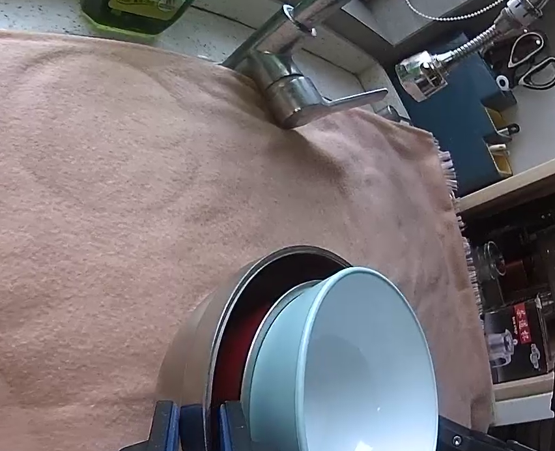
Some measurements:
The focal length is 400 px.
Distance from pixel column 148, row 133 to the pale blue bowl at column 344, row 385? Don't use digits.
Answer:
Eighteen centimetres.
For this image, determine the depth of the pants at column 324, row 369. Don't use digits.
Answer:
Not in this picture.
